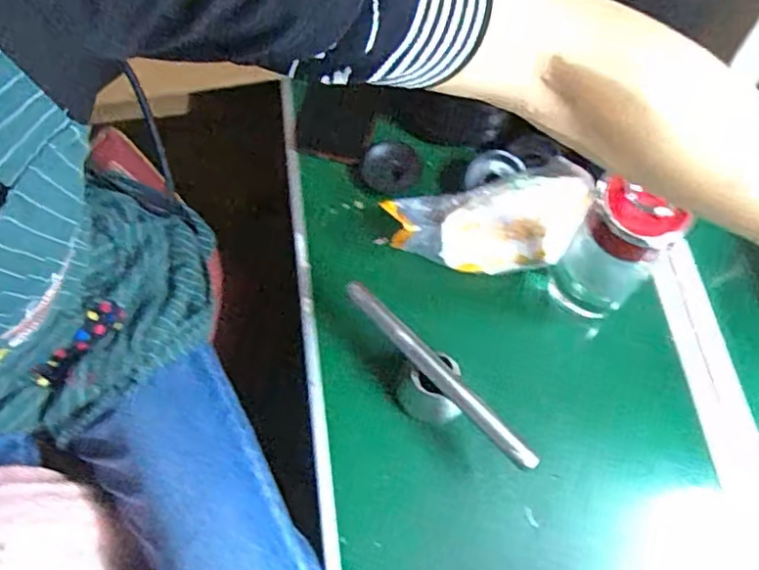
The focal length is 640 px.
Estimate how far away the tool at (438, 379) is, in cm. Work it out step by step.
Opposite edges: (348, 284), (534, 469)
Physical span across the view ≈ 22.1 cm
Span in pixels = √((534 - 348)² + (469 - 284)²) = 262 px
Depth = focal length × physical span / span in pixels = 640 × 22.1 / 262 = 54.0 cm
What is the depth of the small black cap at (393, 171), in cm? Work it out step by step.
Opposite edges: (357, 168), (422, 168)
Physical span across the view ≈ 6.6 cm
Span in pixels = 422 - 357 = 65 px
Depth = focal length × physical span / span in pixels = 640 × 6.6 / 65 = 65.0 cm
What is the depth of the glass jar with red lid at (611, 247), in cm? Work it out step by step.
Opposite edges: (651, 194), (581, 315)
Physical span across the view ≈ 11.2 cm
Span in pixels = √((651 - 581)² + (315 - 194)²) = 140 px
Depth = focal length × physical span / span in pixels = 640 × 11.2 / 140 = 51.2 cm
